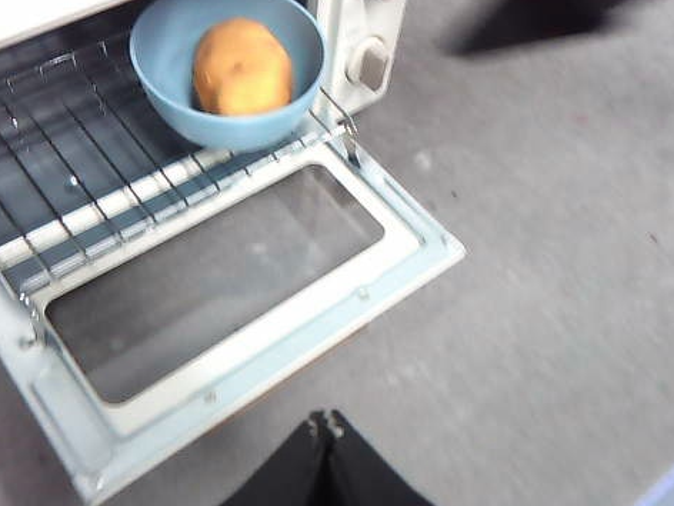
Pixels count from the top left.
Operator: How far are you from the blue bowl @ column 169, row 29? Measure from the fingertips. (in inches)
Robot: Straight-line range from the fingertips to the blue bowl @ column 169, row 29: 14.7 in.
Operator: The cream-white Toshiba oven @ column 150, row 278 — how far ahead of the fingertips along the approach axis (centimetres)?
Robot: The along-axis distance from the fingertips to the cream-white Toshiba oven @ column 150, row 278 works out to 34.8 cm.
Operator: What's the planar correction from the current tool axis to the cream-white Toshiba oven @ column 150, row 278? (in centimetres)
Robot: In the end effector's frame, pointing the fingers straight at the cream-white Toshiba oven @ column 150, row 278 calls for a shift of 12.9 cm to the left and 8.0 cm down.
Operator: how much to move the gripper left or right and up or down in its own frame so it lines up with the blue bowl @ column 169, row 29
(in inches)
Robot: The sideways and vertical offset from the gripper's axis to the blue bowl @ column 169, row 29 is 4.0 in to the left and 3.5 in up.
